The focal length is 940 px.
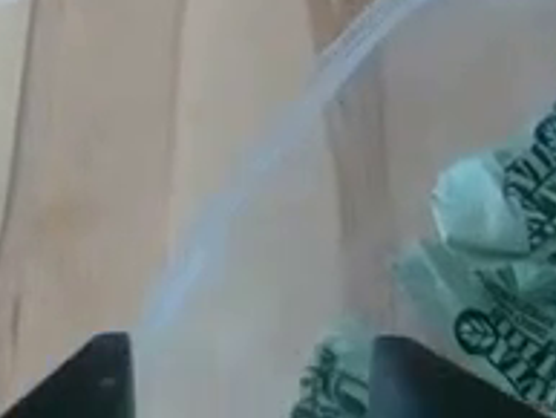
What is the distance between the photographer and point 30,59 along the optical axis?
0.887ft

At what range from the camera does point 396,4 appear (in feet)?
0.722

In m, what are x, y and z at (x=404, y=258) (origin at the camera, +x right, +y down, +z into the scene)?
(0.022, 0.009, 0.173)

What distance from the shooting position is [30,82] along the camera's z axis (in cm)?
26.7

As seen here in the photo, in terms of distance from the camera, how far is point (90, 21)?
0.265 metres

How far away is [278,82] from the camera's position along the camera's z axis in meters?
0.226

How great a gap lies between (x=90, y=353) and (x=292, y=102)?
131mm

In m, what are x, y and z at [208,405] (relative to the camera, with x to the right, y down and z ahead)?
(-0.015, 0.042, 0.199)

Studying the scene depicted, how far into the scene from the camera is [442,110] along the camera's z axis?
0.203m

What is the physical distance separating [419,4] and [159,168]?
7.3cm

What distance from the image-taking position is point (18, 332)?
0.231 metres

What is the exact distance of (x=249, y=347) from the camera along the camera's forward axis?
0.201m

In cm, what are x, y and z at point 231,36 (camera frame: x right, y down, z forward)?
(-1.3, -4.4, 23.9)

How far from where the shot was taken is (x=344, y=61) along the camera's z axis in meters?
0.220
